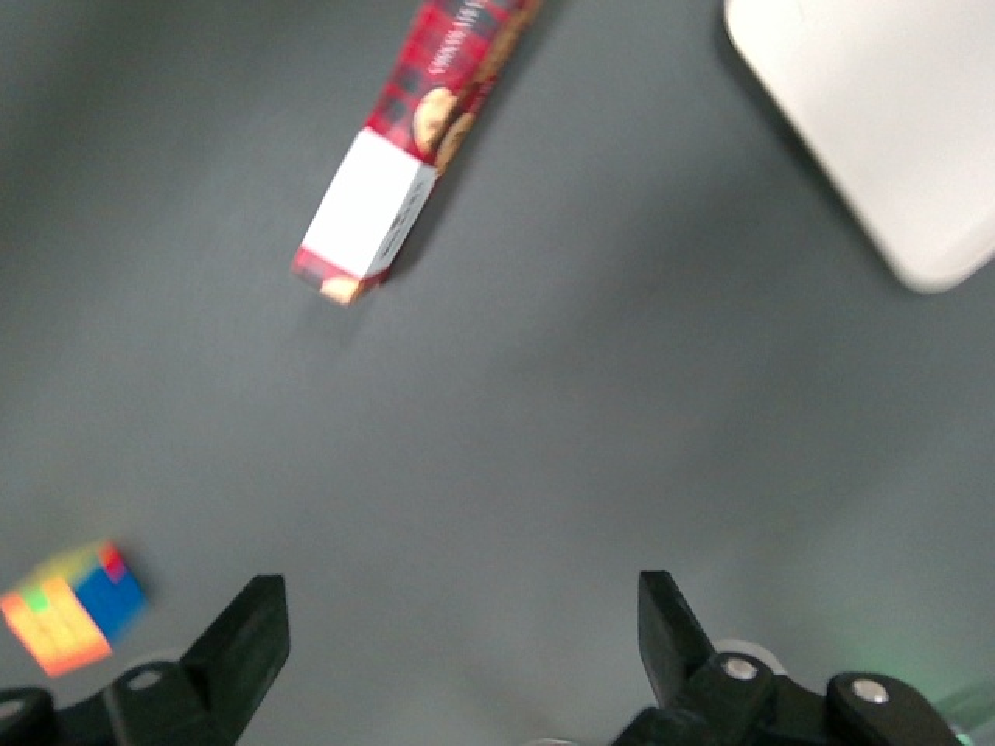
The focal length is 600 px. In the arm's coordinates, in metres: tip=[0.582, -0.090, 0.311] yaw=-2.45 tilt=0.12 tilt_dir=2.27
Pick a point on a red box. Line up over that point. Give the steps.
Red box: at (408, 143)
Going straight down, the gripper lands at: (482, 337)
Error right in the image: about -0.039 m
Error up in the image: about 0.131 m
Image right, in the arm's axes = (cos(yaw), sin(yaw)) = (cos(-2.45), sin(-2.45)) = (-0.770, -0.638)
Image up, in the arm's axes = (-sin(yaw), cos(yaw)) = (0.638, -0.770)
Move = error right * image right + error up * image up = -0.039 * (-0.770, -0.638) + 0.131 * (0.638, -0.770) = (0.114, -0.076) m
Target = tip + move = (0.582, -0.090) + (0.114, -0.076) = (0.696, -0.166) m
Length of the move = sqrt(0.114^2 + (-0.076)^2) = 0.137 m
Lined up already (within 0.02 m)? 0.137 >= 0.02, so no
